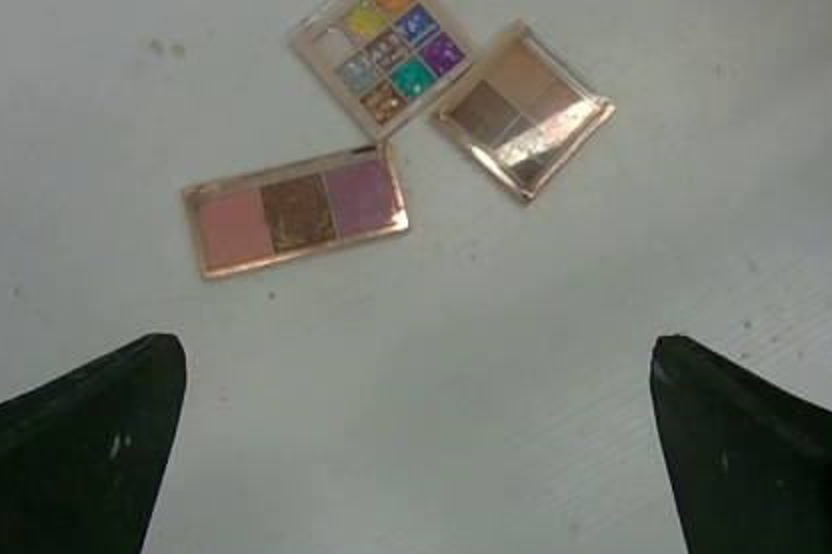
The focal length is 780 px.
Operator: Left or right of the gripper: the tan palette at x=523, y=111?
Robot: right
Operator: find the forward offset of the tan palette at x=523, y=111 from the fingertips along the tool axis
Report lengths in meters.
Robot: 0.229
